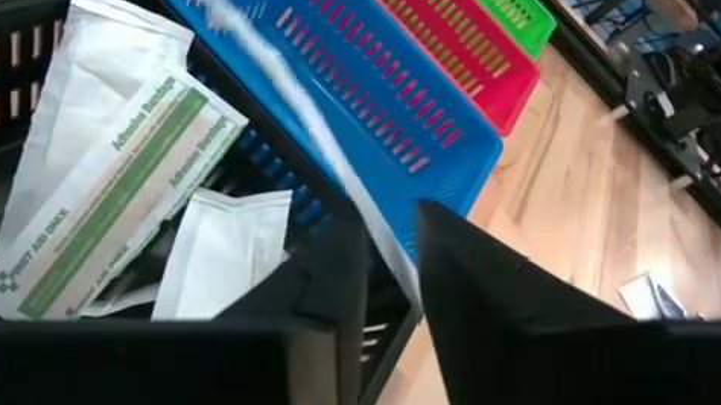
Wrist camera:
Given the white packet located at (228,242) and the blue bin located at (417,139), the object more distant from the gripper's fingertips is the blue bin.
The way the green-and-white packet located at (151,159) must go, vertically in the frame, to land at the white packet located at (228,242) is down.
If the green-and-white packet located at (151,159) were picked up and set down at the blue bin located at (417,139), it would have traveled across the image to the right.
